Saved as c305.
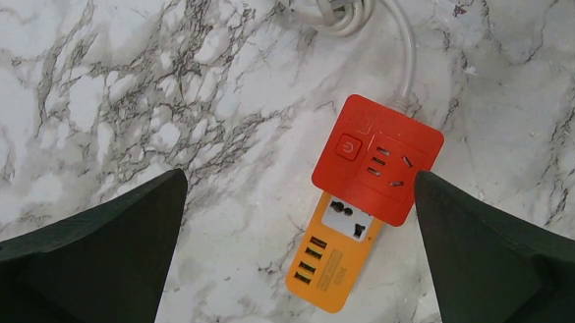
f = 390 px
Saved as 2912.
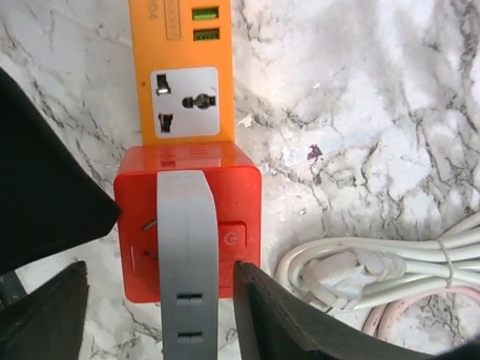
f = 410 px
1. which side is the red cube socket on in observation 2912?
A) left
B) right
A
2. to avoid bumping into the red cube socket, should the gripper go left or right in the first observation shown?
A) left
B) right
A
